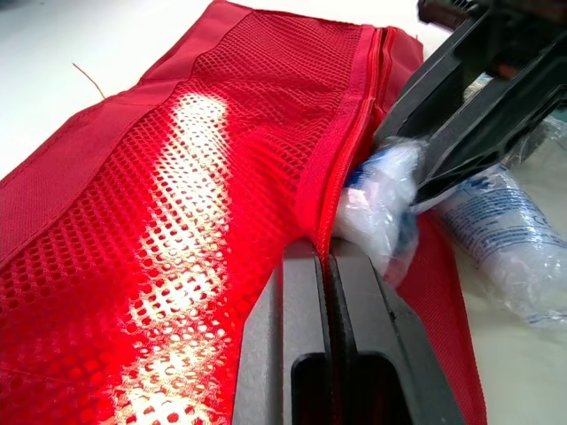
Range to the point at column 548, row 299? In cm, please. Approx. 11.1 cm
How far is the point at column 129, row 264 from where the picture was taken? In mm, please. Approx. 115 mm
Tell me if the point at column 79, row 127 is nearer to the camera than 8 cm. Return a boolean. False
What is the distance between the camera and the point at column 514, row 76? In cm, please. Approx. 10.8 cm
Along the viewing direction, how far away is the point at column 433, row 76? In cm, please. Approx. 12.2 cm
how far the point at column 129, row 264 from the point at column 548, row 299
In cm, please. Approx. 13.8 cm
